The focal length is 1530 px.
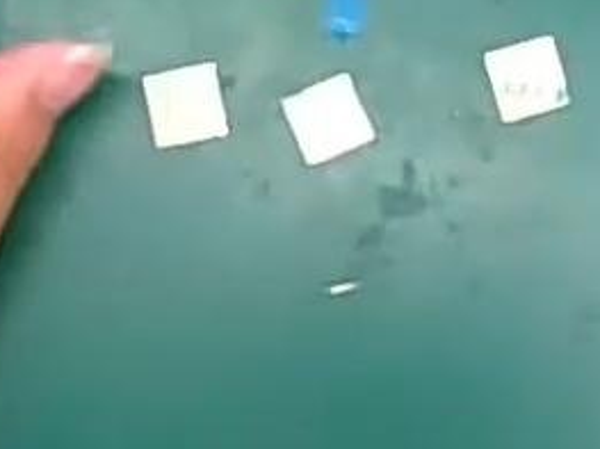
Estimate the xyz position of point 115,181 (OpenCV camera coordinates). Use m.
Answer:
(-0.038, -0.009, 0.329)

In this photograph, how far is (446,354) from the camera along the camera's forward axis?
0.328 meters

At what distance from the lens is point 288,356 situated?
0.329 meters

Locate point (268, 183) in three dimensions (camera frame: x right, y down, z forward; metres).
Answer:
(-0.006, -0.009, 0.328)

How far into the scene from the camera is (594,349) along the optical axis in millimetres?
325

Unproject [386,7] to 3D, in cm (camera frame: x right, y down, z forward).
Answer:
(1.9, -4.6, 32.8)

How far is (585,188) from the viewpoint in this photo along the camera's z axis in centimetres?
32.4

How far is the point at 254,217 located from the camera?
0.329 m

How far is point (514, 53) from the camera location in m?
0.326

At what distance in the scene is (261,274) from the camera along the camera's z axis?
0.329 m

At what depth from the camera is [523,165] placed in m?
0.326

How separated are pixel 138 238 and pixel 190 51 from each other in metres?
0.041

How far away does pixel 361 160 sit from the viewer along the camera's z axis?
1.074 ft

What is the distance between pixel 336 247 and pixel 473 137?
38 mm

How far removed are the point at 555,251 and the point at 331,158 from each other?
0.052 m

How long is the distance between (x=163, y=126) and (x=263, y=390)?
60 mm
